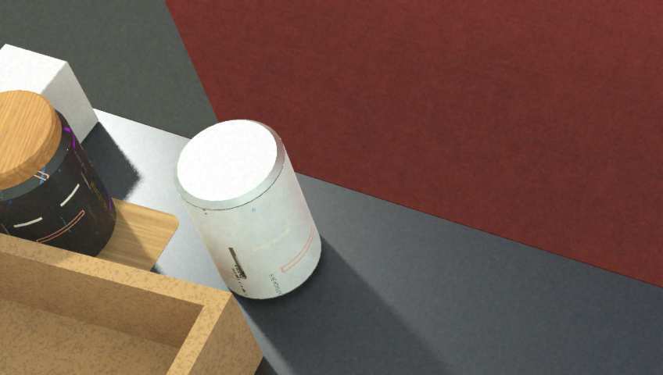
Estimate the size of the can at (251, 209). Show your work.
True size ≈ 12.5 cm
Edge pixels: (210, 127), (291, 290)
Apparent size = √((291 − 210)² + (290 − 127)²) = 182 px
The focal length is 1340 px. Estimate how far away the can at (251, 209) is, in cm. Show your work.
Distance from the camera = focal length × true size ÷ apparent size = 1340 × 12.5 ÷ 182 = 92.0 cm
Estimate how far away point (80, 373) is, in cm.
91.2
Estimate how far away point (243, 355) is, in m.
0.865
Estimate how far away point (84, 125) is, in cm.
105.0
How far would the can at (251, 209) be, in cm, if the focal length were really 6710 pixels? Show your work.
Distance from the camera = focal length × true size ÷ apparent size = 6710 × 12.5 ÷ 182 = 460.9 cm
